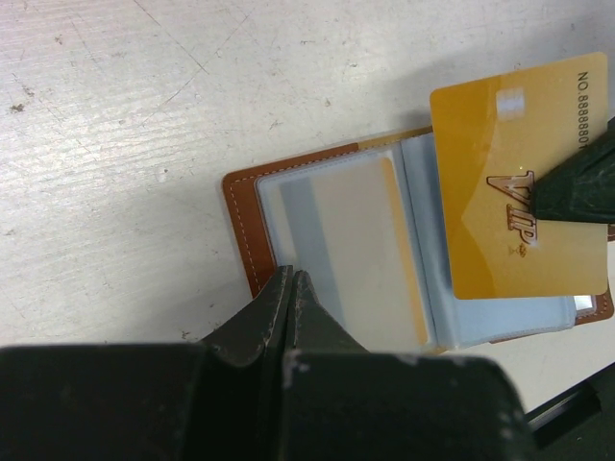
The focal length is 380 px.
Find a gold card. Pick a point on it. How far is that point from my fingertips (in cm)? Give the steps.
Where the fingertips would meet: pixel (292, 278), depth ~ 14.9 cm
Gold card: pixel (504, 129), depth ~ 13.1 cm
Forward = object depth - fingertip depth = 13.1 - 14.9 = -1.8 cm
Right of the fingertips ~ 7.5 cm
Down from the fingertips ~ -5.4 cm
Straight-line distance = sqrt(forward**2 + right**2 + down**2) = sqrt((-1.8)**2 + 7.5**2 + (-5.4)**2) = 9.4 cm
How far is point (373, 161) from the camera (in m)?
0.16
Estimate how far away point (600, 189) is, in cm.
12.2
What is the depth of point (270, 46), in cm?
14.5
